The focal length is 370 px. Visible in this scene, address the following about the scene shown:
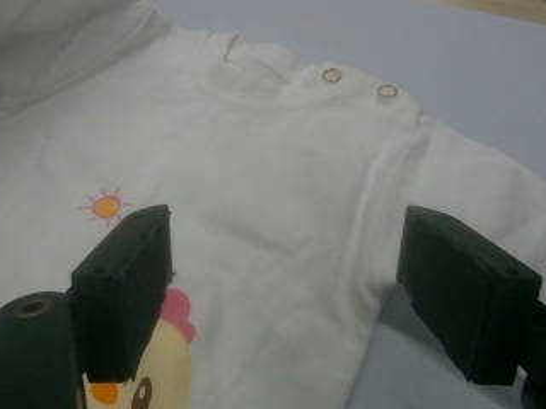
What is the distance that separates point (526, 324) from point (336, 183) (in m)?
0.134

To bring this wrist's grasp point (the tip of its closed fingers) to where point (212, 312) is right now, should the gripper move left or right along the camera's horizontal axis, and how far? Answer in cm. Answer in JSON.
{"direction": "left", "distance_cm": 2.9}

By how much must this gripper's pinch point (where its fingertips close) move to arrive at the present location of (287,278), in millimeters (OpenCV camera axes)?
(4, 28, 59)

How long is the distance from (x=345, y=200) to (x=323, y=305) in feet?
0.185

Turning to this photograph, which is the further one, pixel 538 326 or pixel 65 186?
pixel 65 186

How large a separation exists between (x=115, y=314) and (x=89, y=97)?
224 millimetres

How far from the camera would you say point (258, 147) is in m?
0.219

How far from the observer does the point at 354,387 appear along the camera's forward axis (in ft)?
0.482

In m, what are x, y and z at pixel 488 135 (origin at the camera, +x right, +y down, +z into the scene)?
(0.133, -0.043, 0.236)

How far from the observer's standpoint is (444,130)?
0.738 ft

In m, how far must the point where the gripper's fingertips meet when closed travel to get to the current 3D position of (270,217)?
0.077

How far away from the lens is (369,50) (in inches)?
11.35

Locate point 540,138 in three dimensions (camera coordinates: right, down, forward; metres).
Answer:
(0.163, -0.040, 0.235)

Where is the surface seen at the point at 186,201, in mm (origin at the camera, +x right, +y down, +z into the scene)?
(-46, -1, 196)

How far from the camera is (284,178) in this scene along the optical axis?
0.670ft

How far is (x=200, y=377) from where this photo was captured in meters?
0.143

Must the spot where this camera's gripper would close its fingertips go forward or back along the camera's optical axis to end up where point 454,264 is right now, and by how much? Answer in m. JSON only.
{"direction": "back", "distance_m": 0.033}

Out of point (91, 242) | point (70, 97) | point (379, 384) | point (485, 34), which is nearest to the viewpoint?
point (379, 384)

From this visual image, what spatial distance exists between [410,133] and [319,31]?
0.449 feet

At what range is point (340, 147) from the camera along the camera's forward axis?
21.6cm

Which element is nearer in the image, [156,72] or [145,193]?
[145,193]

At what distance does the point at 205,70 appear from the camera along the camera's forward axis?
258 millimetres

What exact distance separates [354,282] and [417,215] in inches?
3.09

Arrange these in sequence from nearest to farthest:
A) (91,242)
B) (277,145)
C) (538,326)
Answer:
(538,326)
(91,242)
(277,145)

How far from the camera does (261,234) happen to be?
0.185 m

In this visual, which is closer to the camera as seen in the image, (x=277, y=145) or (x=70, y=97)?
(x=277, y=145)

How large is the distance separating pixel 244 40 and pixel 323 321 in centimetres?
22.9
